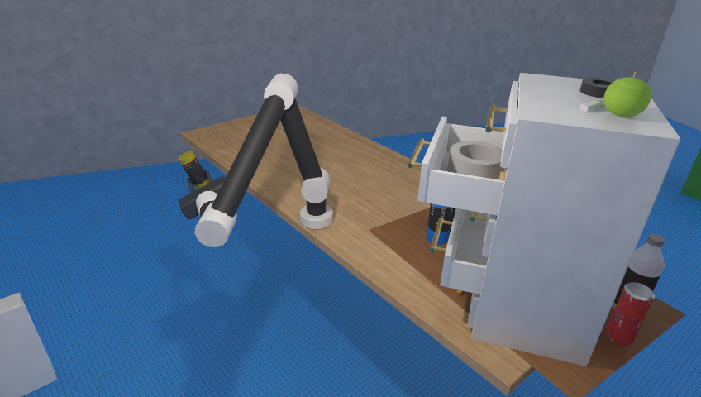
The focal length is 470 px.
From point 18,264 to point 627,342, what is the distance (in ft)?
8.092

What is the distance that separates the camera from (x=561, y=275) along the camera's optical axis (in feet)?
2.755

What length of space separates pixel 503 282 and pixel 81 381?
1541 mm

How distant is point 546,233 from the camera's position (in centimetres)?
81.0

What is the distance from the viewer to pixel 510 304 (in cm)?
90.6

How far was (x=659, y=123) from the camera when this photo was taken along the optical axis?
2.390ft

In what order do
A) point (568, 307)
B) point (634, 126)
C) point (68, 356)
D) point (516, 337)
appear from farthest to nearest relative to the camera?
point (68, 356) > point (516, 337) > point (568, 307) > point (634, 126)

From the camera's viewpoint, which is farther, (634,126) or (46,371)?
(46,371)

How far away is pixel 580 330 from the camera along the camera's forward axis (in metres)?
0.884

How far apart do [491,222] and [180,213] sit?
212.7 cm

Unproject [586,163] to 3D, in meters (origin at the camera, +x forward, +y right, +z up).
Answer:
(0.731, 0.369, 0.055)

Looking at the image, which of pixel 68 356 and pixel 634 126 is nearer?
pixel 634 126

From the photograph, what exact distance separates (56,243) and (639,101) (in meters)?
2.544

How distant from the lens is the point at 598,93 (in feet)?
2.719

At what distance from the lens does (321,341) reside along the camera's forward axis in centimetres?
183.7

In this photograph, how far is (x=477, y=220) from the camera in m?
1.128

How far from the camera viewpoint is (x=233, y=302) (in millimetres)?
2013

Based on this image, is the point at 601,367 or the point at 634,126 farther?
the point at 601,367

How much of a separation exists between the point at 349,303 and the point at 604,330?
3.839 ft

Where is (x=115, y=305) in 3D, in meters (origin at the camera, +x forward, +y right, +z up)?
(1.981, -0.997, -0.454)

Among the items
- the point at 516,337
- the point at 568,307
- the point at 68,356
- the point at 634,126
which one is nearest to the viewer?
the point at 634,126

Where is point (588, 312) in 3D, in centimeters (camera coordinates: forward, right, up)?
(85.9, 43.9, -20.9)

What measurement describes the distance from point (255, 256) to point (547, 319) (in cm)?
162.6
